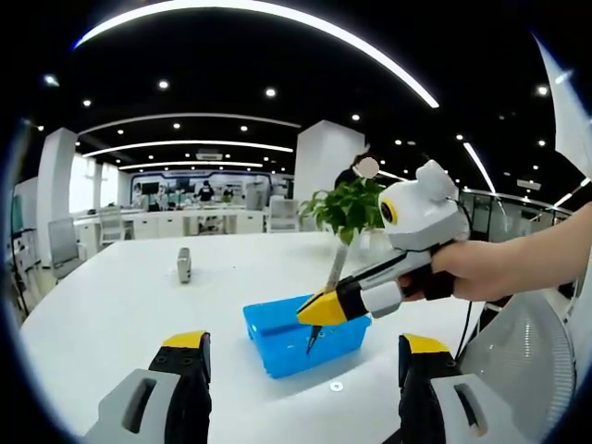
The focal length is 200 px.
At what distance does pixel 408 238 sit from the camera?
15.9cm

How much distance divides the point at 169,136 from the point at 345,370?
5.412m

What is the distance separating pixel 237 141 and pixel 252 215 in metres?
2.727

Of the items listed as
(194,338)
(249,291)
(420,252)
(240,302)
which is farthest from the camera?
(249,291)

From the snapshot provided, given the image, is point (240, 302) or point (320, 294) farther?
point (240, 302)

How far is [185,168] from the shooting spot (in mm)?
4368

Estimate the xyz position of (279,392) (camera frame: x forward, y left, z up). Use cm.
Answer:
(18.2, 3.2, -18.1)

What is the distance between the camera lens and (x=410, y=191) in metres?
0.153

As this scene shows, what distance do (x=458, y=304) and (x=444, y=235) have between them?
1.367 ft

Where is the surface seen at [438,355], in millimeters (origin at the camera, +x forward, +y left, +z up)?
(68, -66, -57)

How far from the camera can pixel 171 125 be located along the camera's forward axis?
2892mm

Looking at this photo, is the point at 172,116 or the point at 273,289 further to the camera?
the point at 172,116

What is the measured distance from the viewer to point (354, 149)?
3361 mm

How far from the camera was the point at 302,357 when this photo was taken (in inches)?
8.35

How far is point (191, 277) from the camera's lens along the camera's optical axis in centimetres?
47.2

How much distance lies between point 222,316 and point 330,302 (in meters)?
0.262

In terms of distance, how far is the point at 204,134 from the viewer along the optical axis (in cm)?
376.5

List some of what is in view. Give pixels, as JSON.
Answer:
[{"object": "table", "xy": [140, 306]}]
